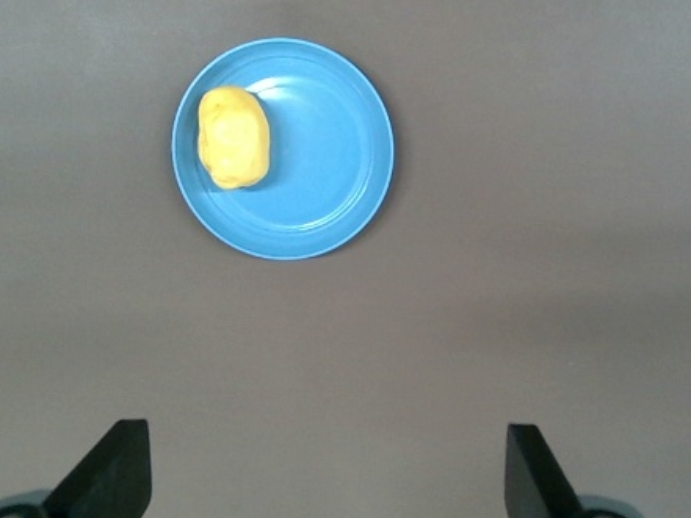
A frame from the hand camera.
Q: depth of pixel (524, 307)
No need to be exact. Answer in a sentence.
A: The camera is 587 mm from pixel (524, 307).
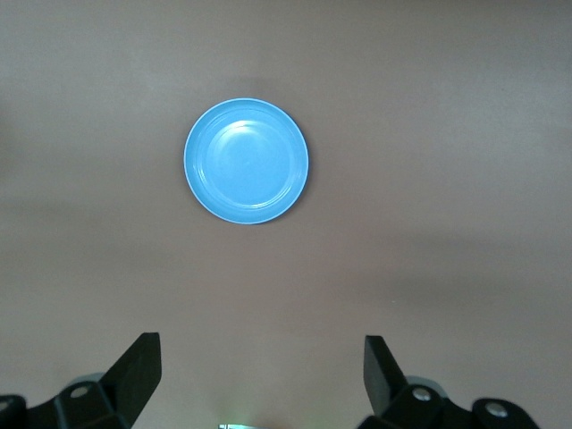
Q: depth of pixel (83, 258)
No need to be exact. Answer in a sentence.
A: The camera is 617 mm from pixel (83, 258).
